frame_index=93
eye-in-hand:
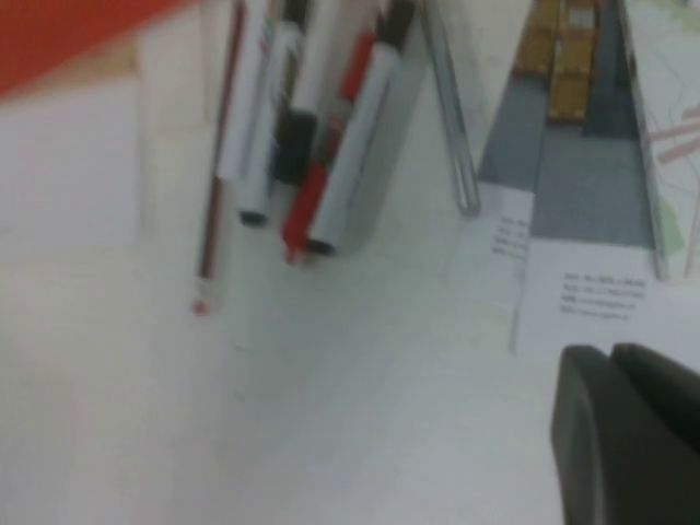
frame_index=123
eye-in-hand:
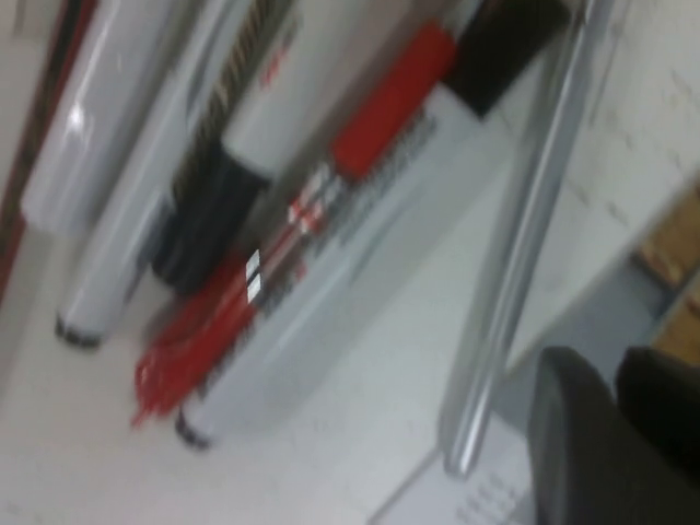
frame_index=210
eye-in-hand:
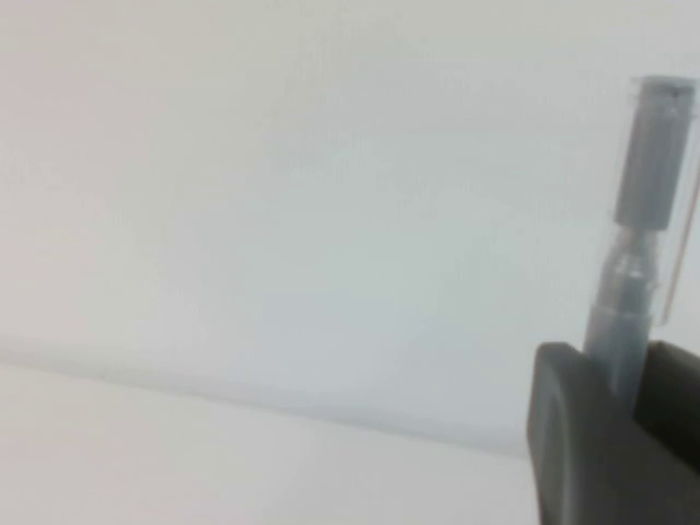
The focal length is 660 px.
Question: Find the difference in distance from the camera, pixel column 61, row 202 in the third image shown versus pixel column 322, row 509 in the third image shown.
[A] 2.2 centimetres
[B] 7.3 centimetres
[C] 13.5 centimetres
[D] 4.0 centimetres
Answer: C

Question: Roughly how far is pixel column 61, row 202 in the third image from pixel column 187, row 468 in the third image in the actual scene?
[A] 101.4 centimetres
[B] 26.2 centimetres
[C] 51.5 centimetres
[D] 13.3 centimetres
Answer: B

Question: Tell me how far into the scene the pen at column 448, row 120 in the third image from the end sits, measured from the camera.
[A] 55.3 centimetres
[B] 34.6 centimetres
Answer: B

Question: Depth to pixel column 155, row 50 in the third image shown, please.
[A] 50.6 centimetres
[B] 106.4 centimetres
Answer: A

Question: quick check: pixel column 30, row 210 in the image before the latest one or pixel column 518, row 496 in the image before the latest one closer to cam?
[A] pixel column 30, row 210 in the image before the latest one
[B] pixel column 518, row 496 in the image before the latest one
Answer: A

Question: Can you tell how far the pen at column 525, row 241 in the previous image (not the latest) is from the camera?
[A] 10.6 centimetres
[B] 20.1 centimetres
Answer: B

